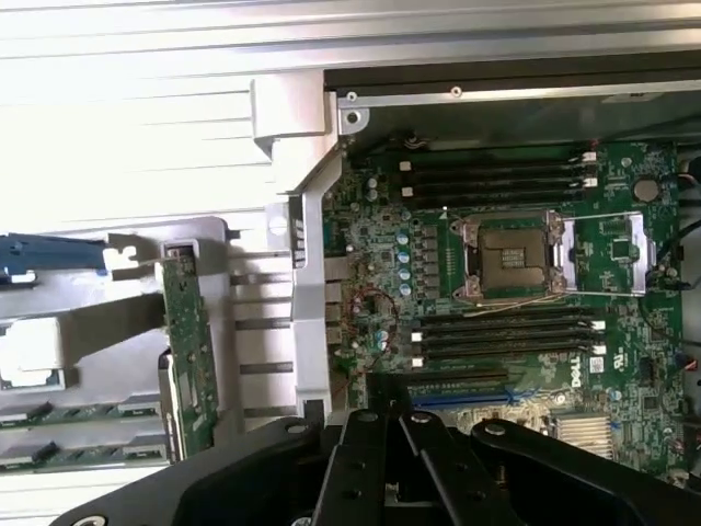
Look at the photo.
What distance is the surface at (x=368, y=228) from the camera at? 36.1 cm
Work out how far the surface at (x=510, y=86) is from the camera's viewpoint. 20.7 cm
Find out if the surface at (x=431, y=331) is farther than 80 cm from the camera no
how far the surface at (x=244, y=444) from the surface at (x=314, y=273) 13.3 cm
